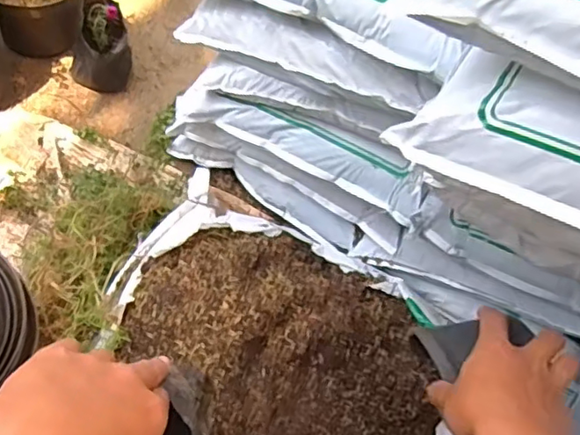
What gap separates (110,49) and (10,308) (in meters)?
0.483

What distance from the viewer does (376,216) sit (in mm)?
766

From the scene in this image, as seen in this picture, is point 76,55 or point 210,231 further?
point 76,55

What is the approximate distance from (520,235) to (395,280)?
0.616ft

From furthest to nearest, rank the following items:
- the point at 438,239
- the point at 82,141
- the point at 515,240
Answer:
the point at 82,141 > the point at 438,239 > the point at 515,240

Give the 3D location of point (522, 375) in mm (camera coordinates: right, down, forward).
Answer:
(175, 124, 502)

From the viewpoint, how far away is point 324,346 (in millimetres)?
649

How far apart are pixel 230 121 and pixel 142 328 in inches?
10.84

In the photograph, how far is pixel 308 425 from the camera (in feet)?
2.029

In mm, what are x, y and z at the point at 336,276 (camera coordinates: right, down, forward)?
(53, 76, 766)

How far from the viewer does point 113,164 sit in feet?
2.526

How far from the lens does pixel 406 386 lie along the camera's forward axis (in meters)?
0.676

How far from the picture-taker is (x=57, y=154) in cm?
77.5

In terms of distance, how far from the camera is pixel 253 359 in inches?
23.83

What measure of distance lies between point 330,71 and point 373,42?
6.8 centimetres

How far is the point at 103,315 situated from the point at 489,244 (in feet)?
1.403

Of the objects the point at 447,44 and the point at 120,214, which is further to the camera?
the point at 120,214

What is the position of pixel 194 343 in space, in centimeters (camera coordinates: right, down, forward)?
(-10.3, 13.3, 59.8)

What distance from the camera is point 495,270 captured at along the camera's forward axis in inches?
28.08

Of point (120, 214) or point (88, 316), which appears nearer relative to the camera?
point (88, 316)

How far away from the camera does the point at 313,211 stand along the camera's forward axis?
814 millimetres

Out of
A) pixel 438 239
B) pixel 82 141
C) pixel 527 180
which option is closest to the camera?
pixel 527 180

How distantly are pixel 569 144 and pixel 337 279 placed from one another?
1.298 feet
